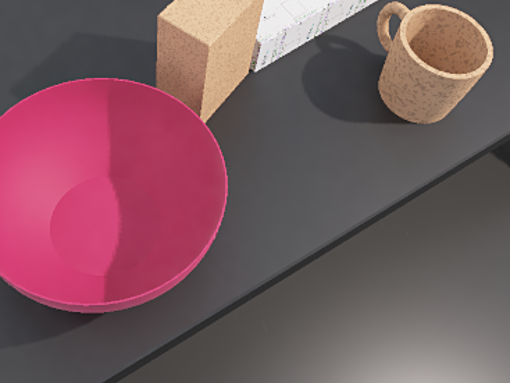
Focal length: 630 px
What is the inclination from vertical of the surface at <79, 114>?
Approximately 26 degrees
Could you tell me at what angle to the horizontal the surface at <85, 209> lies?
Approximately 0 degrees
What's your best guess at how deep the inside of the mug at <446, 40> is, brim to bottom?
Approximately 0.069m
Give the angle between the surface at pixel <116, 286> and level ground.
Approximately 38 degrees
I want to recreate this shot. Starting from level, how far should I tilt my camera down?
Approximately 61 degrees
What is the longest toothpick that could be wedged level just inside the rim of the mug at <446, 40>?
Approximately 0.070m
